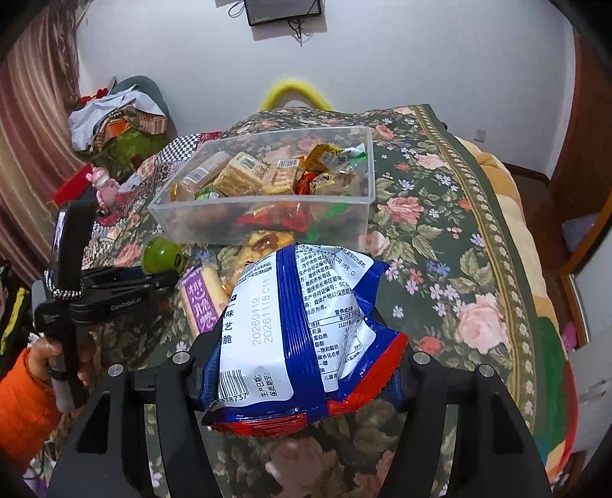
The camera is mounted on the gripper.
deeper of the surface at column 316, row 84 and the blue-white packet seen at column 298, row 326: the surface at column 316, row 84
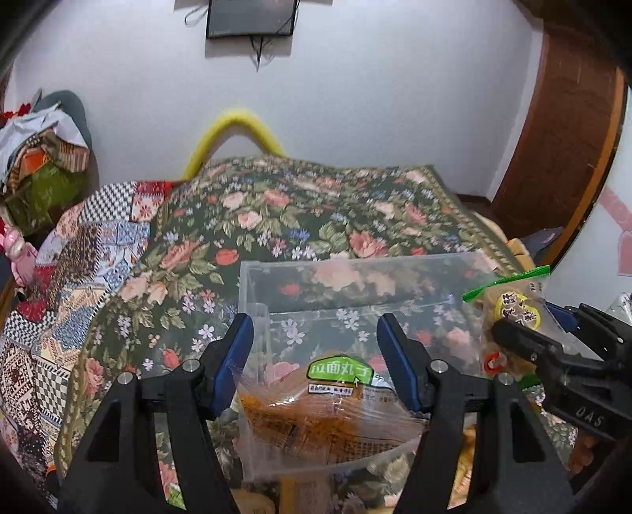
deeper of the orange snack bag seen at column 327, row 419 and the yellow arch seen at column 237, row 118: the yellow arch
